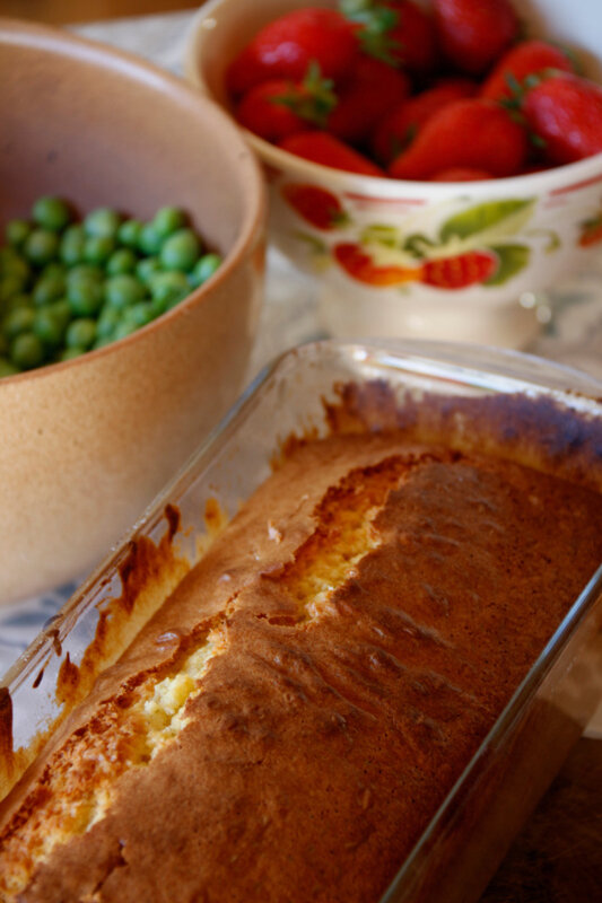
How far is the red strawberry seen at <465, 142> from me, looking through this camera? Maybe 0.449 meters.
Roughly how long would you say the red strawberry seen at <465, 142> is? It's about 0.040 meters long.
